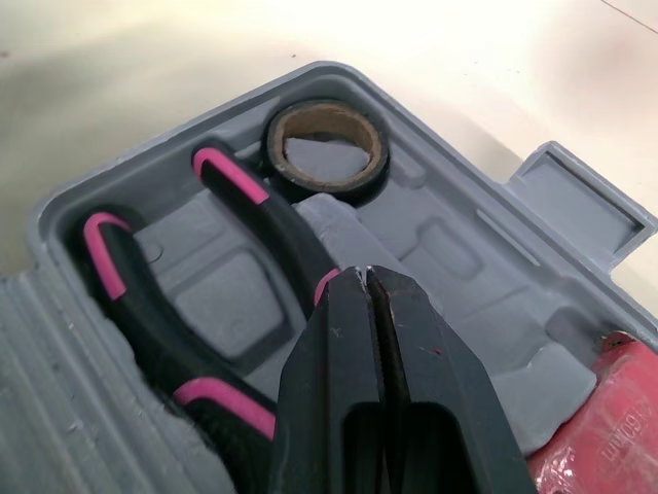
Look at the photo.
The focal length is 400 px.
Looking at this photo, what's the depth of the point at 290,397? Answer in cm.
Somewhere near 6.0 centimetres.
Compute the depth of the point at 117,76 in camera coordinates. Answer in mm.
146 millimetres, roughly.
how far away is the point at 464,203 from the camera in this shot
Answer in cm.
Around 12.7 centimetres.
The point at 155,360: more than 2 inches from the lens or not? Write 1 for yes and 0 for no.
1
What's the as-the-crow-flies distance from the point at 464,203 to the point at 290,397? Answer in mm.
approx 90 millimetres
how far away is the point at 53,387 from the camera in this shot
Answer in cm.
8.6 centimetres, roughly.
